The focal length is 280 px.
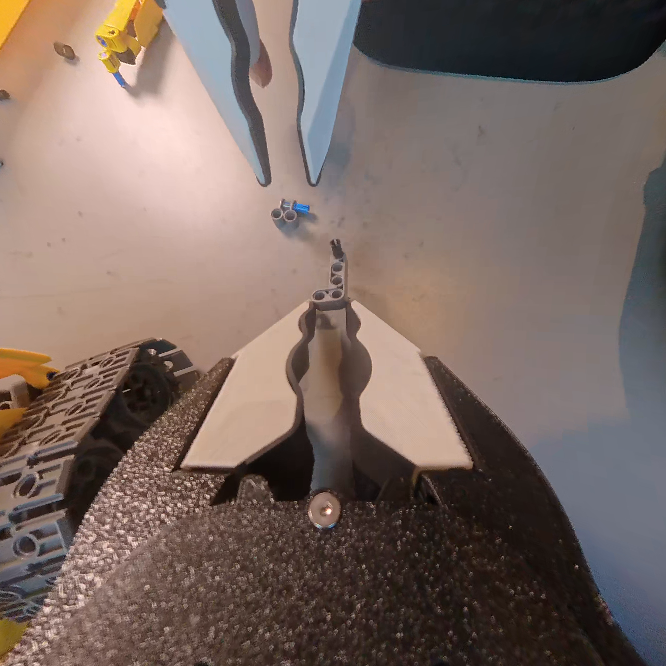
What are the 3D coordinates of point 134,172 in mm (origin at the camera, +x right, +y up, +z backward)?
(-127, 102, -178)

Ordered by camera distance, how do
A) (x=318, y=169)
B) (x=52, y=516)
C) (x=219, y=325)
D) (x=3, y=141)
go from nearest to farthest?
(x=52, y=516), (x=318, y=169), (x=219, y=325), (x=3, y=141)

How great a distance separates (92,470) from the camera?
0.09m

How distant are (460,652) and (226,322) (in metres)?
0.15

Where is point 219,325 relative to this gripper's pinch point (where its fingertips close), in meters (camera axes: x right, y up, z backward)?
(-0.065, -0.010, -0.007)

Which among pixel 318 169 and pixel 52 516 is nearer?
pixel 52 516

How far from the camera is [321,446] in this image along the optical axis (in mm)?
146

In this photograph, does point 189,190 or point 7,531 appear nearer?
point 7,531

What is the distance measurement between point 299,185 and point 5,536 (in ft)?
0.60

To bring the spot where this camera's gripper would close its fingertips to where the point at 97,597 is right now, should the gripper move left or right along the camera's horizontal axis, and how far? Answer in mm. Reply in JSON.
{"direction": "left", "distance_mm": 36}

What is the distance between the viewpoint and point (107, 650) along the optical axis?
3.7cm

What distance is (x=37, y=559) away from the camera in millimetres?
73

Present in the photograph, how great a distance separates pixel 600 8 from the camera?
0.467 ft

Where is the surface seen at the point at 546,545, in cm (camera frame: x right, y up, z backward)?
(3.9, -3.9, -5.1)

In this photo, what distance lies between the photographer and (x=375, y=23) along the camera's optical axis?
0.16 metres

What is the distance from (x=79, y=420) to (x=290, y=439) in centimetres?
7.5

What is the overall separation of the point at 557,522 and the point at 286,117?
221 mm

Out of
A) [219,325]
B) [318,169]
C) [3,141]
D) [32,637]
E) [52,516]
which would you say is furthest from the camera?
[3,141]

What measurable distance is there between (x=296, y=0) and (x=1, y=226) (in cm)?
22.4

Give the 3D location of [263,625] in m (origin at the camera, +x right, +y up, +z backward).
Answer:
(-0.010, -0.041, -0.039)

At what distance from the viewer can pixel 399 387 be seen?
84 millimetres

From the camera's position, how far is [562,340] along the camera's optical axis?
0.465 ft

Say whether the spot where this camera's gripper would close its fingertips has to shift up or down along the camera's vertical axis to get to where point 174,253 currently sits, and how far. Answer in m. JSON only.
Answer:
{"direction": "up", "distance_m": 0.033}

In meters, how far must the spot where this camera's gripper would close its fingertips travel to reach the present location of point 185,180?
0.12

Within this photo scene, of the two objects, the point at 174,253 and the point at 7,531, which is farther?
the point at 174,253

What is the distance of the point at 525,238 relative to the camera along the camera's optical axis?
15.0cm

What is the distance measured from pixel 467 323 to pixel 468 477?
10.2 cm
